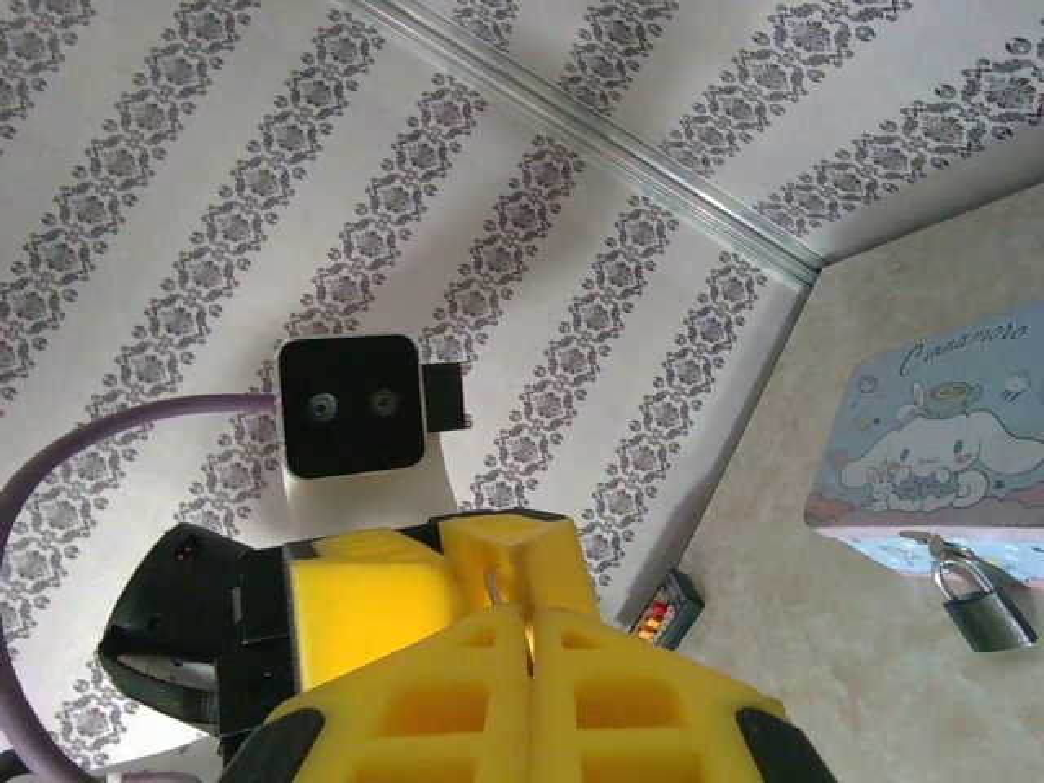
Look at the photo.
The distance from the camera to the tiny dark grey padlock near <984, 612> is 12.8 inches.
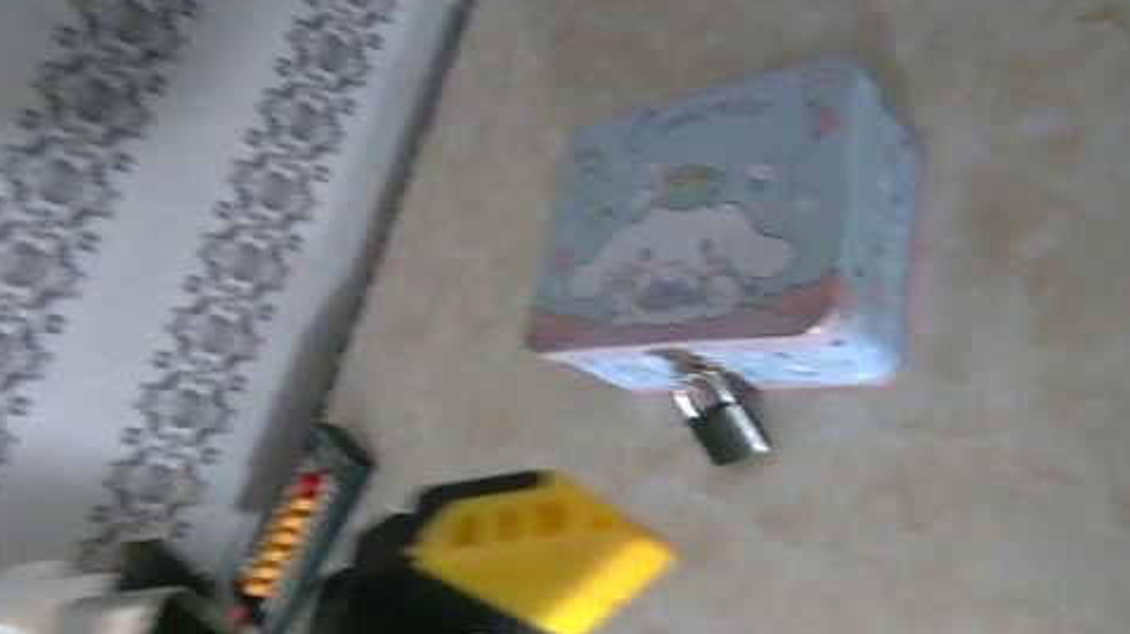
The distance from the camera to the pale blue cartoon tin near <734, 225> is 16.0 inches.
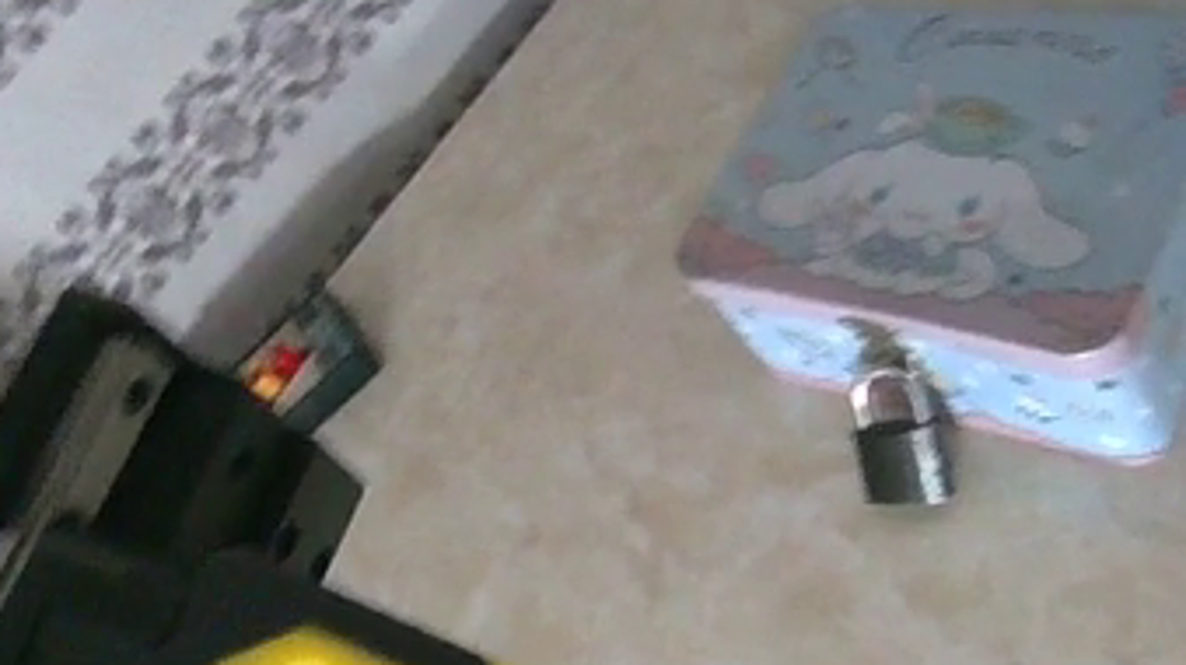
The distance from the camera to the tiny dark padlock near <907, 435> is 18.6 inches.
